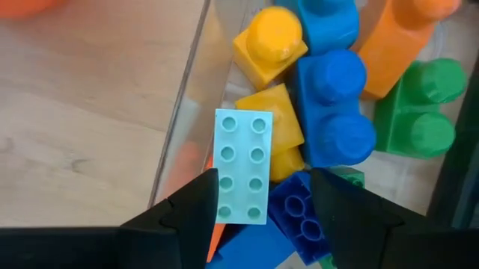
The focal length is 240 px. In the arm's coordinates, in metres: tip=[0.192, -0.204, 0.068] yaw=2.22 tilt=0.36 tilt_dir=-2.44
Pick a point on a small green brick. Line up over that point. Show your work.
Small green brick: at (349, 172)
Where the gripper would land: (260, 169)
Error right in the picture ≈ 0.060 m
Error up in the picture ≈ -0.005 m
Picture right, in the arm's axes = (cos(yaw), sin(yaw)) = (cos(2.22), sin(2.22)) = (-0.605, 0.797)
Picture up, in the arm's axes = (-sin(yaw), cos(yaw)) = (-0.797, -0.605)
Move = error right × picture right + error up × picture up = 0.060 × (-0.605, 0.797) + (-0.005) × (-0.797, -0.605) = (-0.032, 0.051) m
New position = tip + move = (0.192, -0.204) + (-0.032, 0.051) = (0.160, -0.153) m
Distance to move = √((-0.032)² + 0.051²) = 0.060 m
Lined up to begin with (within 0.02 m)? 0.060 ≥ 0.02, so no
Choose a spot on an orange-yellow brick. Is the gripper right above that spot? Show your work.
Orange-yellow brick: at (270, 47)
Where the gripper would land: (260, 169)
Error right in the picture ≈ 0.003 m
Error up in the picture ≈ 0.062 m
Picture right, in the arm's axes = (cos(yaw), sin(yaw)) = (cos(2.22), sin(2.22)) = (-0.605, 0.797)
Picture up, in the arm's axes = (-sin(yaw), cos(yaw)) = (-0.797, -0.605)
Move = error right × picture right + error up × picture up = 0.003 × (-0.605, 0.797) + 0.062 × (-0.797, -0.605) = (-0.051, -0.035) m
New position = tip + move = (0.192, -0.204) + (-0.051, -0.035) = (0.141, -0.239) m
Distance to move = √((-0.051)² + (-0.035)²) = 0.062 m
Lined up (within 0.02 m)? 0.062 ≥ 0.02, so no
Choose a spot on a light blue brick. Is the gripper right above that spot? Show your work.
Light blue brick: at (243, 126)
Where the gripper would land: (260, 169)
Error right in the picture ≈ -0.010 m
Error up in the picture ≈ 0.024 m
Picture right, in the arm's axes = (cos(yaw), sin(yaw)) = (cos(2.22), sin(2.22)) = (-0.605, 0.797)
Picture up, in the arm's axes = (-sin(yaw), cos(yaw)) = (-0.797, -0.605)
Move = error right × picture right + error up × picture up = -0.010 × (-0.605, 0.797) + 0.024 × (-0.797, -0.605) = (-0.013, -0.022) m
New position = tip + move = (0.192, -0.204) + (-0.013, -0.022) = (0.179, -0.226) m
Distance to move = √((-0.013)² + (-0.022)²) = 0.026 m
Lined up (within 0.02 m)? 0.026 ≥ 0.02, so no
